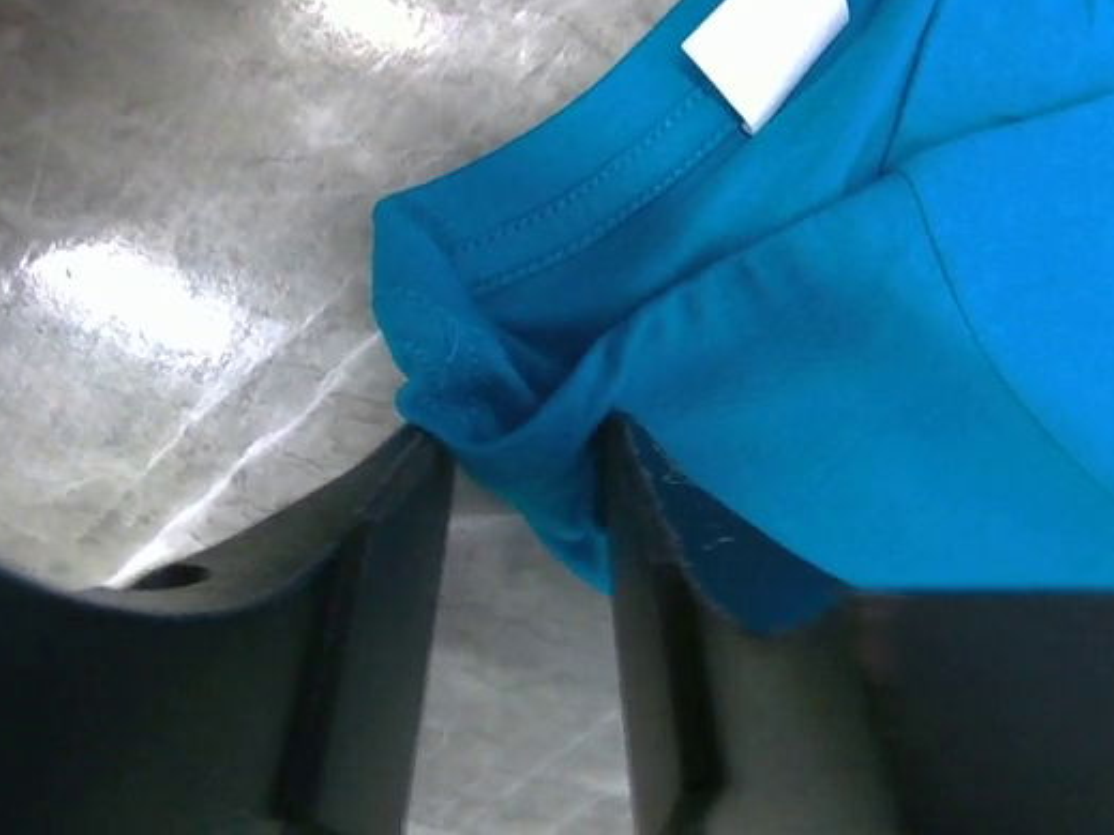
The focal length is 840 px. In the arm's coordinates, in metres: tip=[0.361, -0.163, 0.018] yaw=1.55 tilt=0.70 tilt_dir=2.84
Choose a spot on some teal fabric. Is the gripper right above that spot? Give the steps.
Teal fabric: pixel (928, 320)
Going straight down, the gripper lands at: (527, 426)
Gap right in the image ≈ 0.074 m
Gap up in the image ≈ 0.018 m
Image right, in the arm's axes = (cos(yaw), sin(yaw)) = (cos(1.55), sin(1.55)) = (0.021, 1.000)
Image up, in the arm's axes = (-sin(yaw), cos(yaw)) = (-1.000, 0.021)
Move = gap right × image right + gap up × image up = 0.074 × (0.021, 1.000) + 0.018 × (-1.000, 0.021) = (-0.016, 0.074) m
New position = tip + move = (0.361, -0.163) + (-0.016, 0.074) = (0.345, -0.089) m
Distance to move = √((-0.016)² + 0.074²) = 0.076 m
Lined up (within 0.02 m)? 0.076 ≥ 0.02, so no
